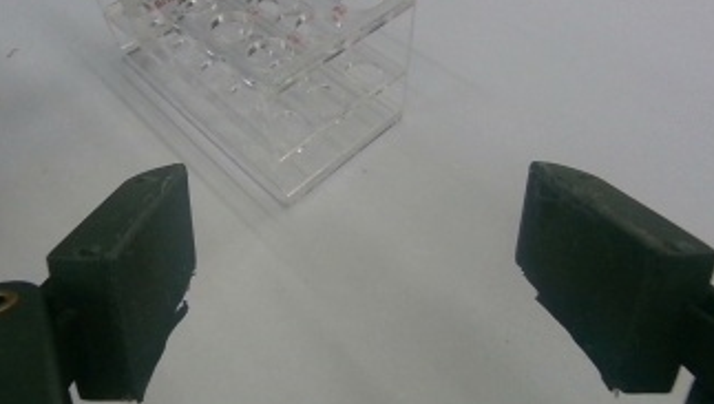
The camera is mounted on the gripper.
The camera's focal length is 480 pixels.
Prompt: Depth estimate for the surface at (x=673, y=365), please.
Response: 79 millimetres

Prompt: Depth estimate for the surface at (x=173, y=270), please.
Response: 88 millimetres

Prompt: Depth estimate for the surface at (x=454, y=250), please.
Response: 211 millimetres

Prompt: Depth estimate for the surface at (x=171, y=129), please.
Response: 246 millimetres

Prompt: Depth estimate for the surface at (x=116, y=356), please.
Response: 70 millimetres

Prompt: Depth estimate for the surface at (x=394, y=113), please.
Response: 253 millimetres

